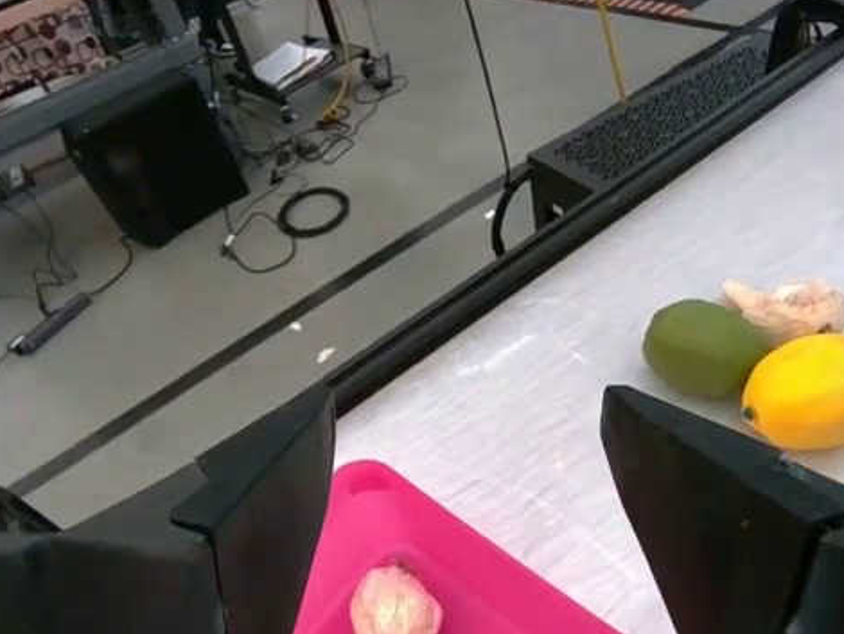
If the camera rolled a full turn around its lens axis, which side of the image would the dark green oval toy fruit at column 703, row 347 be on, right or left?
right
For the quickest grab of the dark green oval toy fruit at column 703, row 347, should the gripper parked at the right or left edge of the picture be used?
right
